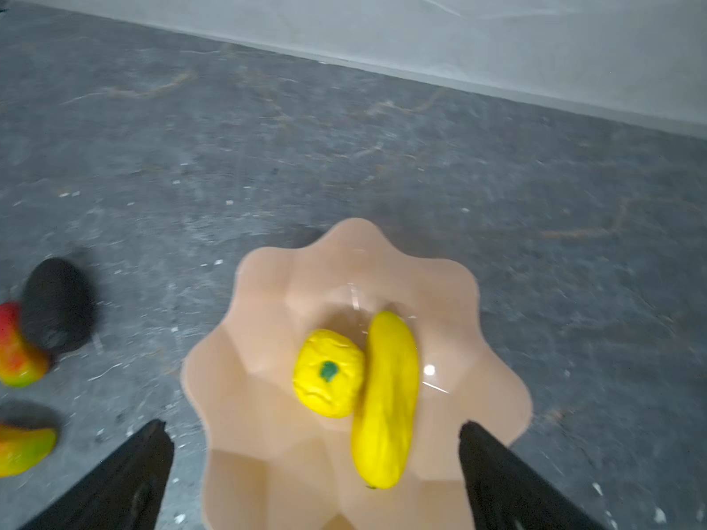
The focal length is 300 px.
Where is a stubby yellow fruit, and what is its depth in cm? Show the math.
Pixel: (331, 359)
Endpoints: (296, 362), (361, 385)
Span in the image = sqrt((361 - 296)**2 + (385 - 362)**2) = 69 px
Real span ~ 5.2 cm
Depth = focal length * real span / span in the image = 300 * 5.2 / 69 = 22.6 cm
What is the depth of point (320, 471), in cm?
25.8
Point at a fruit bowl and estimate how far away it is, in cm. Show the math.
Pixel: (281, 477)
Endpoints: (182, 374), (515, 374)
Span in the image = 515 - 182 = 333 px
Real span ~ 25.0 cm
Depth = focal length * real span / span in the image = 300 * 25.0 / 333 = 22.5 cm
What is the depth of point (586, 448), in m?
0.262
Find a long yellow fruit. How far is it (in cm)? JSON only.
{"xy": [382, 431], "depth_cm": 22.0}
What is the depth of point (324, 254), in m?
0.272
